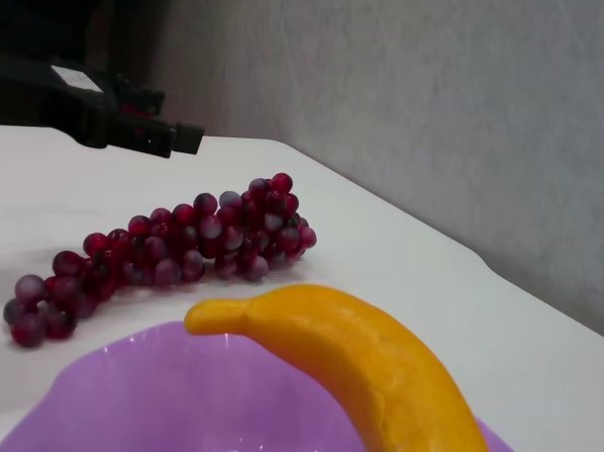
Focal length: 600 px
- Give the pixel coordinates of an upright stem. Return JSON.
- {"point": null}
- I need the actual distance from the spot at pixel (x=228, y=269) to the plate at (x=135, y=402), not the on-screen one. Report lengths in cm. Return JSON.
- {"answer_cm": 19.5}
